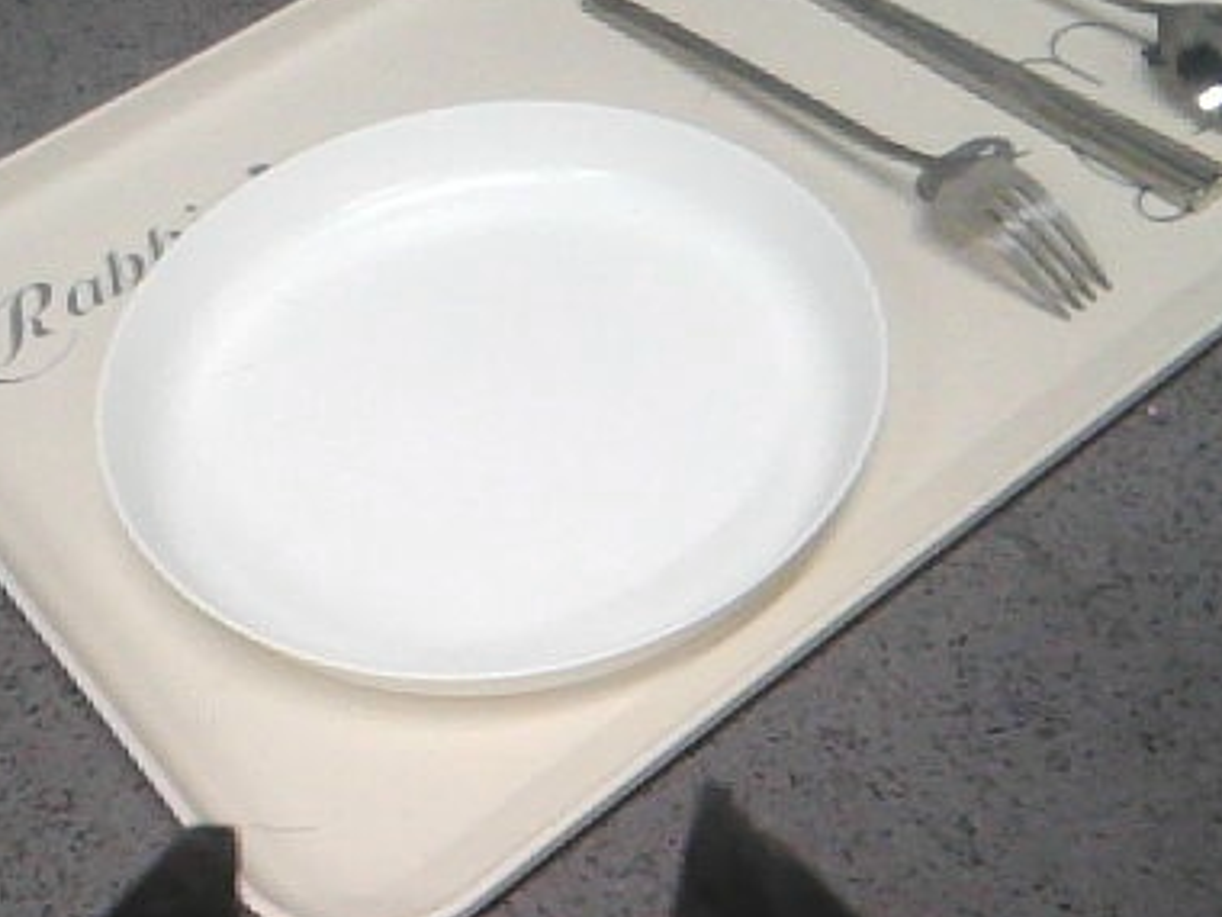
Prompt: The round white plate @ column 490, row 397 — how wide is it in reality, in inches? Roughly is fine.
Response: approximately 7 inches

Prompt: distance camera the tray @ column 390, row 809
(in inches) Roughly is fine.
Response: approximately 12 inches

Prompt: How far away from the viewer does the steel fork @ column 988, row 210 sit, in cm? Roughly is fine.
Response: approximately 39 centimetres

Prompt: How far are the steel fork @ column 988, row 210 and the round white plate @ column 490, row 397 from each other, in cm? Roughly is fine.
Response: approximately 13 centimetres

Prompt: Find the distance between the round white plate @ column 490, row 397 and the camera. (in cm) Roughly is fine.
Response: approximately 38 centimetres

